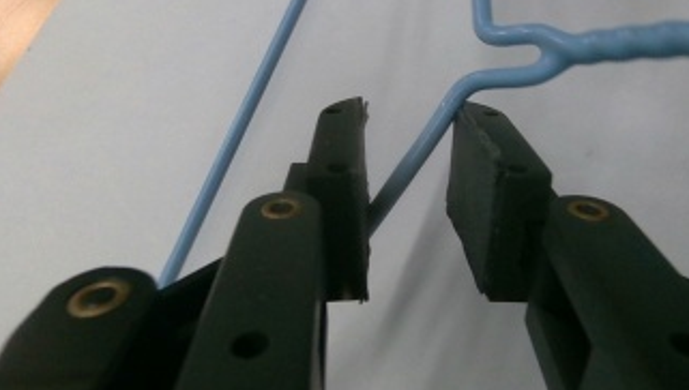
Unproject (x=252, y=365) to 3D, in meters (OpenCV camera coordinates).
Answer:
(-0.010, 0.019, 0.053)

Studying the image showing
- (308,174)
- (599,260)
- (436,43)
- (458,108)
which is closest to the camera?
(599,260)

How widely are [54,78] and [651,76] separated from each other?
242 millimetres

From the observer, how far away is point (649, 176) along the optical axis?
12.0 centimetres

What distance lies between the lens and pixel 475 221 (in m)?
0.096

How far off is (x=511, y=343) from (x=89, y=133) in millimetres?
184

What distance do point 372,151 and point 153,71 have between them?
0.353 feet

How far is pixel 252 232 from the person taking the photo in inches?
3.00

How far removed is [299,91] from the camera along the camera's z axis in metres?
0.171

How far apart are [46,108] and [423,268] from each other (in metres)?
0.187

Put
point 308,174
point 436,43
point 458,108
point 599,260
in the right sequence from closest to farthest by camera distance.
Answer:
point 599,260
point 308,174
point 458,108
point 436,43

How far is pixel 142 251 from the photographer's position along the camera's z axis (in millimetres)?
174

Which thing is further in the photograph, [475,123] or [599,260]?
[475,123]

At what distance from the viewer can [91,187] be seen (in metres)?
0.194

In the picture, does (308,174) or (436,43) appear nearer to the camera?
(308,174)

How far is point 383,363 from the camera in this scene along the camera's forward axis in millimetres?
132

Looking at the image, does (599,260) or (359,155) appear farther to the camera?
(359,155)

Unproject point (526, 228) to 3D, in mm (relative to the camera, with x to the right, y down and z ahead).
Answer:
(34, 6, 83)

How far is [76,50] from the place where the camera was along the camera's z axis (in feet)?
0.733

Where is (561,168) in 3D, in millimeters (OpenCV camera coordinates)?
(63, -8, 129)

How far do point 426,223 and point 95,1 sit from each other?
0.647ft

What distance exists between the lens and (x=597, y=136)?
0.420 ft

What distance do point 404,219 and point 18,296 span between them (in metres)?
0.155
